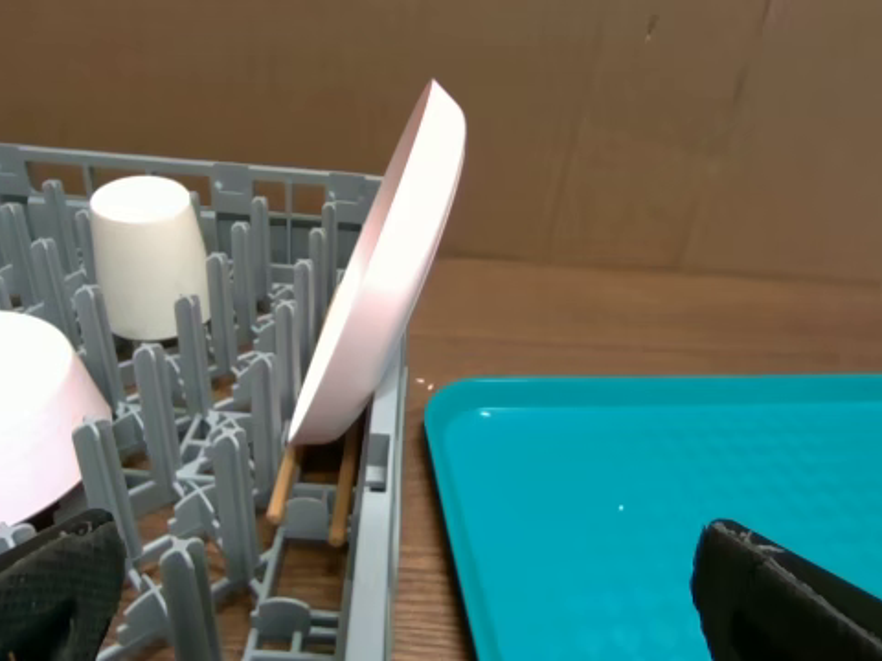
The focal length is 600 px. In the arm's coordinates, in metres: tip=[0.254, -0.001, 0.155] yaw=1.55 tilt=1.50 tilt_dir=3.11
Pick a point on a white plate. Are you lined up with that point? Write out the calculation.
White plate: pixel (366, 320)
Going straight down, the gripper lands: below the picture
Offset right in the picture ~ -0.013 m
Offset up in the picture ~ 0.127 m
Picture right, in the arm's axes = (cos(yaw), sin(yaw)) = (cos(1.55), sin(1.55)) = (0.021, 1.000)
Picture up, in the arm's axes = (-sin(yaw), cos(yaw)) = (-1.000, 0.021)
Move = offset right * picture right + offset up * picture up = -0.013 * (0.021, 1.000) + 0.127 * (-1.000, 0.021) = (-0.127, -0.010) m
New position = tip + move = (0.254, -0.001) + (-0.127, -0.010) = (0.127, -0.011) m
Length of the move = sqrt((-0.127)**2 + (-0.010)**2) = 0.127 m
Lined up (within 0.02 m)? 0.127 >= 0.02, so no
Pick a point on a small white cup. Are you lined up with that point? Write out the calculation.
Small white cup: pixel (146, 235)
Going straight down, the gripper lands: below the picture
Offset right in the picture ~ -0.148 m
Offset up in the picture ~ 0.262 m
Picture right, in the arm's axes = (cos(yaw), sin(yaw)) = (cos(1.55), sin(1.55)) = (0.021, 1.000)
Picture up, in the arm's axes = (-sin(yaw), cos(yaw)) = (-1.000, 0.021)
Move = offset right * picture right + offset up * picture up = -0.148 * (0.021, 1.000) + 0.262 * (-1.000, 0.021) = (-0.265, -0.142) m
New position = tip + move = (0.254, -0.001) + (-0.265, -0.142) = (-0.011, -0.143) m
Length of the move = sqrt((-0.265)**2 + (-0.142)**2) = 0.301 m
Lined up (within 0.02 m)? 0.301 >= 0.02, so no
